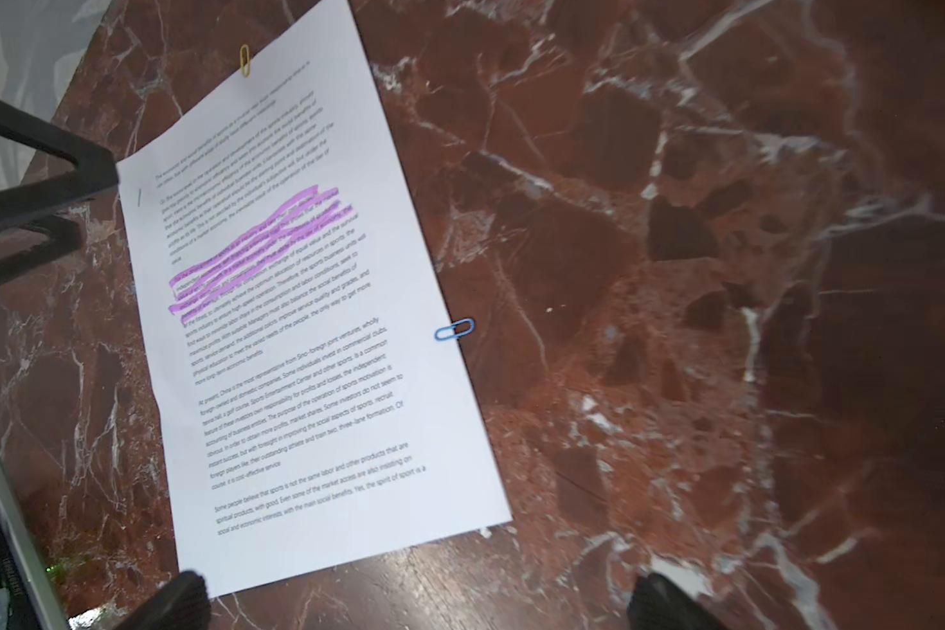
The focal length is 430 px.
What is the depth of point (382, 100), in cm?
24.8
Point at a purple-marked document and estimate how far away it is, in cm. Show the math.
Position in the image: (330, 462)
Edge pixels: (243, 76), (349, 561)
Apparent size = √((349 - 243)² + (561 - 76)²) = 496 px
Real size ≈ 29.3 cm
Depth = focal length × real size / apparent size = 430 × 29.3 / 496 = 25.4 cm
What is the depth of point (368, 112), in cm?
25.0
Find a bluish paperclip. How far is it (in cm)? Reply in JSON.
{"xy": [458, 323], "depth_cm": 21.7}
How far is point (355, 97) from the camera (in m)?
0.254
